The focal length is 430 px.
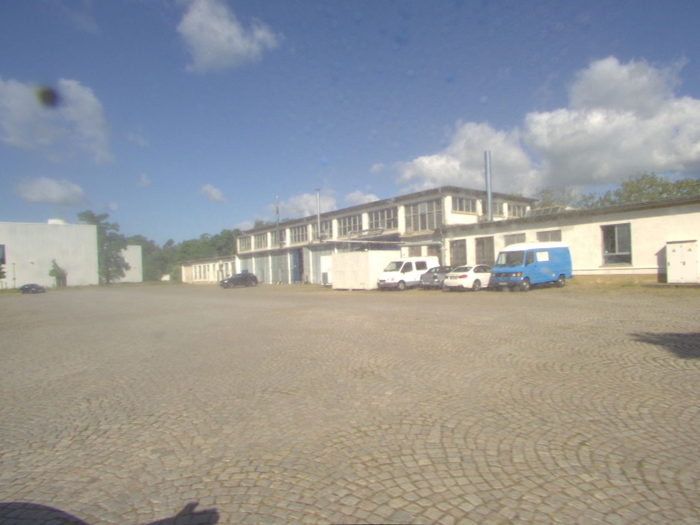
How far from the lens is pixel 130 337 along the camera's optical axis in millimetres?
10727

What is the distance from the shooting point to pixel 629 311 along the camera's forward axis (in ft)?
39.7

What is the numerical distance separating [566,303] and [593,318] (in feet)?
12.0

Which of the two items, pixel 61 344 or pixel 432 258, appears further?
pixel 432 258

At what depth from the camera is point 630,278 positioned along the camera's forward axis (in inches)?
889

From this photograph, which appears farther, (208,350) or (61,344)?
(61,344)

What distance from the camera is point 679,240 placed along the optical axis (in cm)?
2086

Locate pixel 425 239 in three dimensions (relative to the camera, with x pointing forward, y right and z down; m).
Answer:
(35.48, 6.29, -1.80)

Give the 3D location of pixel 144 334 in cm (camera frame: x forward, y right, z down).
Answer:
(1103, -513, 175)

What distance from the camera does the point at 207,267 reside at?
249 feet

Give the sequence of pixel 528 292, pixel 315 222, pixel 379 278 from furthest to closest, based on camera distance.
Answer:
pixel 315 222, pixel 379 278, pixel 528 292

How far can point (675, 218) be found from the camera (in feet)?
68.9

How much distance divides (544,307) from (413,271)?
14769mm

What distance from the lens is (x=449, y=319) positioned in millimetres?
11381

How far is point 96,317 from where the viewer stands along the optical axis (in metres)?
17.8

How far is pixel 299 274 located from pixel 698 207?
39448 millimetres

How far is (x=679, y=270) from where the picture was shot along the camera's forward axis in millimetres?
20529

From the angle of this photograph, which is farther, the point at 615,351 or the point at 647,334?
the point at 647,334

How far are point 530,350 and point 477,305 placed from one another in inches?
290

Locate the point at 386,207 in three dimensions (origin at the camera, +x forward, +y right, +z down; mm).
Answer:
(39112, 3314, -4790)

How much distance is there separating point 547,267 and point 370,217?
21590 millimetres

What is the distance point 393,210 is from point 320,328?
28754 millimetres

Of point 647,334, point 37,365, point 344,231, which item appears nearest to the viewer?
point 37,365
